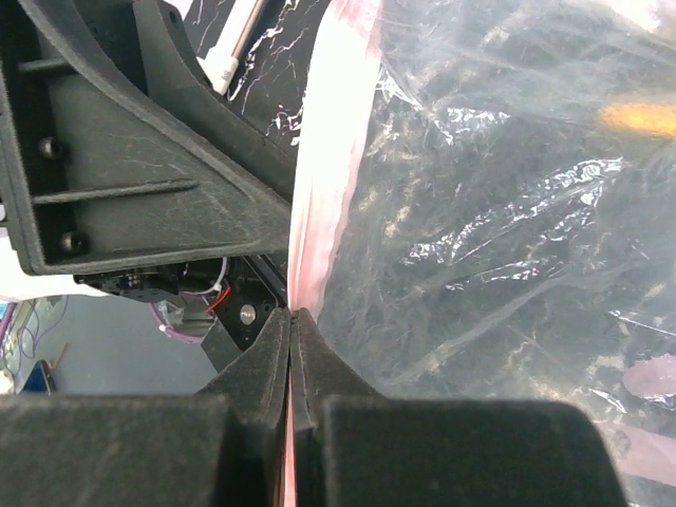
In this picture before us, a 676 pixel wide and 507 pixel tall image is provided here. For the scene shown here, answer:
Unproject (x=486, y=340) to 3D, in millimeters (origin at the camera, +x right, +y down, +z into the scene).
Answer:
(102, 60, 326)

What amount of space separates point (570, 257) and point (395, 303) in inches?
4.83

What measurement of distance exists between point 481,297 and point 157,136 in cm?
25.6

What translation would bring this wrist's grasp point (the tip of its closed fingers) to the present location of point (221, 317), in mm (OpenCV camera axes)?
(-106, 46, 319)

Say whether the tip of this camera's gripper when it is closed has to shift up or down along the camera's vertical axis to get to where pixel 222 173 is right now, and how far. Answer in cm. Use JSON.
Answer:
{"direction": "up", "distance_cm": 4.5}

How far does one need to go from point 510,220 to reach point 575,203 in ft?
0.129

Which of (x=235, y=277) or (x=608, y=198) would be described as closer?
(x=608, y=198)

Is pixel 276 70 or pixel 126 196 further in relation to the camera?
pixel 276 70

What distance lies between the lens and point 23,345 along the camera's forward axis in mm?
735

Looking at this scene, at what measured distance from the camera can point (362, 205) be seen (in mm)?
371

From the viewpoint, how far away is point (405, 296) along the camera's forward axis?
356 mm

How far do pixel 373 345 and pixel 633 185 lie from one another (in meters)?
0.200

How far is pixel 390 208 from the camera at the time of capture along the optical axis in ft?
1.192

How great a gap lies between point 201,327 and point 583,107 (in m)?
0.397

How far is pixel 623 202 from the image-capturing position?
0.953ft

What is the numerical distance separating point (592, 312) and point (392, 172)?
16.4 cm

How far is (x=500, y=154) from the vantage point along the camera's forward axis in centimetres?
32.9

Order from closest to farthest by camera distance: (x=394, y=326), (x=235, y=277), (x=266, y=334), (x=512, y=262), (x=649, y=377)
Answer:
1. (x=266, y=334)
2. (x=649, y=377)
3. (x=512, y=262)
4. (x=394, y=326)
5. (x=235, y=277)

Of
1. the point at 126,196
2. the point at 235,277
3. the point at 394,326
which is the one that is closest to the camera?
the point at 126,196

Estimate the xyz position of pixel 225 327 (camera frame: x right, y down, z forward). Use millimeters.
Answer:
(-116, 77, 462)

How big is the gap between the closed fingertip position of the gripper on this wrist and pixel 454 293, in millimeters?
215

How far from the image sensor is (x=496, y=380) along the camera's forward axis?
0.320 metres

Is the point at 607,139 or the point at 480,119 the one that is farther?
the point at 480,119

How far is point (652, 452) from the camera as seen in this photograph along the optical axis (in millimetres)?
271

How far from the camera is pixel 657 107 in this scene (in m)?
0.285

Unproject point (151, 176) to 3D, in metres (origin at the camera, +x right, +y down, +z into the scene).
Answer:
(-0.058, -0.024, 0.138)

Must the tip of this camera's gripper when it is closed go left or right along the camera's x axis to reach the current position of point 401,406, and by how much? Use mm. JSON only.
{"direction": "right", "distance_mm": 20}
